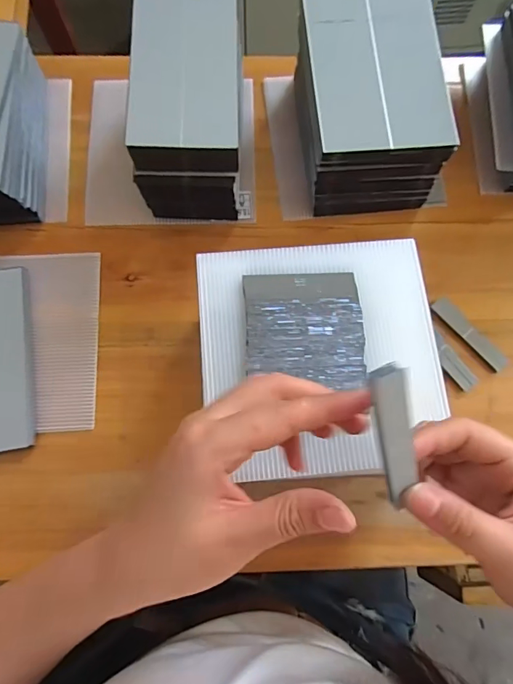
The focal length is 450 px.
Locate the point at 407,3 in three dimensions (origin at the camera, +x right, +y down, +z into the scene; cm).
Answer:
(12.3, -27.5, 36.7)

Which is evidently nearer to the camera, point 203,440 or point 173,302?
point 203,440

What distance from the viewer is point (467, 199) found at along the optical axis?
434mm

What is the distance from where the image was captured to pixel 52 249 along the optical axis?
0.417m

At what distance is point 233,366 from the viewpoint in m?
0.294

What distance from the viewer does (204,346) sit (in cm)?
30.2

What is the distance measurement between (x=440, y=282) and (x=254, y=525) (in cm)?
31.3

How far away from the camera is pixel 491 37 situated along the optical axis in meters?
0.435

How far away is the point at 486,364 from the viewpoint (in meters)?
0.388

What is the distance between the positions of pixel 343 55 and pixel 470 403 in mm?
306

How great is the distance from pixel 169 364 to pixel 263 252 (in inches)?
5.26

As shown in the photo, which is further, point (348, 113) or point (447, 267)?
point (447, 267)

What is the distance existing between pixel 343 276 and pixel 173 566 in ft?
0.707

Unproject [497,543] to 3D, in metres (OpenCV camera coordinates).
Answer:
(0.110, 0.092, 0.197)

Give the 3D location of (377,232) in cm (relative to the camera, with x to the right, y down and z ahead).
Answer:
(11.5, -10.3, 42.3)

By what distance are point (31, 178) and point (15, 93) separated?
0.066 m

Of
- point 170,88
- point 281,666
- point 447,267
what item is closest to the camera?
point 281,666

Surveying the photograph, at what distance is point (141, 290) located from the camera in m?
0.407

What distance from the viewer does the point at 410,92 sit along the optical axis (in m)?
0.353

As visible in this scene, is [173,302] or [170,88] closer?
[170,88]

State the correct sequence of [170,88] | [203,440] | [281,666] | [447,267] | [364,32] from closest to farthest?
[203,440], [281,666], [170,88], [364,32], [447,267]

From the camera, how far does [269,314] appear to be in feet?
1.006

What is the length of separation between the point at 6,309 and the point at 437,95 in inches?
15.49
